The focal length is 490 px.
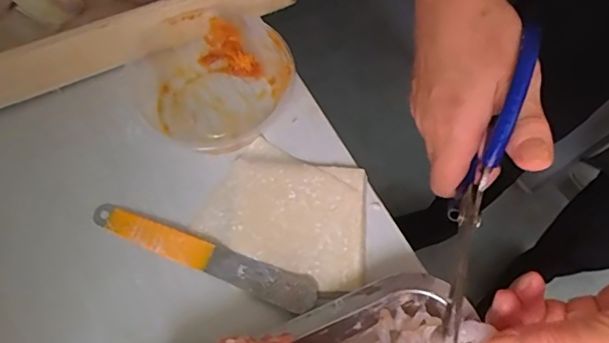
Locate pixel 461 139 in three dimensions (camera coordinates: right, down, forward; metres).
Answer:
(0.092, -0.019, 0.284)

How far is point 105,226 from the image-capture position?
317 mm

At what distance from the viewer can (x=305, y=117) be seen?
35.9 centimetres

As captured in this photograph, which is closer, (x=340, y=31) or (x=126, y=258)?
(x=126, y=258)

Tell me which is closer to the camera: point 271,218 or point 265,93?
point 271,218

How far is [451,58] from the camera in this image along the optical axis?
0.276 m

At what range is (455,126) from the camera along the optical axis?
282mm

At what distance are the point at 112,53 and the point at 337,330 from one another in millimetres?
246

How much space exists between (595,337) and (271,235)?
0.600ft

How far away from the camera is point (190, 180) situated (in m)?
0.333

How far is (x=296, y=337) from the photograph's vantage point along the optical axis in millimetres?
274

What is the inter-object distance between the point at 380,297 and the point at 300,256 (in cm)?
5.7

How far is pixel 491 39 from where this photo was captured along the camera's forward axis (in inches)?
10.44

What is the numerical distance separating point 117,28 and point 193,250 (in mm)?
162

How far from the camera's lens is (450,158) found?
293mm

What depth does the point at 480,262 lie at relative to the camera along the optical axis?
101.3 cm

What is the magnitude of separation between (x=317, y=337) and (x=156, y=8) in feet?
0.798

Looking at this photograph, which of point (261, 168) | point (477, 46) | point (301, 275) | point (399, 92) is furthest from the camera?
point (399, 92)

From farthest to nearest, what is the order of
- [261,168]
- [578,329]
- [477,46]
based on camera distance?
[261,168]
[477,46]
[578,329]

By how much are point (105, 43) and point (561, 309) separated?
1.073 feet

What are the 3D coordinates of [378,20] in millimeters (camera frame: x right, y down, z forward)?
(184, -374, 1205)

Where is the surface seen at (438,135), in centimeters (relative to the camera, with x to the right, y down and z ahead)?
(8.0, -2.2, 29.3)

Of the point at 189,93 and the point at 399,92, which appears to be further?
the point at 399,92
